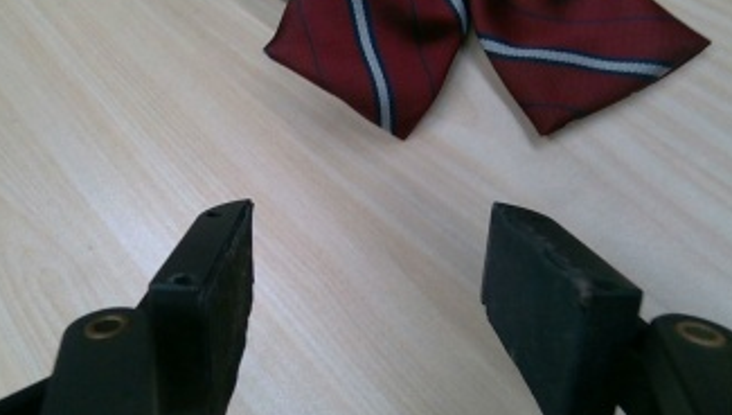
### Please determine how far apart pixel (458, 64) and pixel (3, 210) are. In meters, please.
0.211 m

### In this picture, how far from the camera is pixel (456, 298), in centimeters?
17.3 cm

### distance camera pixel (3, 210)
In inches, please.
8.3 in

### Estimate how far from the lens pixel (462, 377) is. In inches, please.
6.6 in

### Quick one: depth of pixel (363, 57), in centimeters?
17.1 cm

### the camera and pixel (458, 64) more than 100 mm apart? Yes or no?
yes

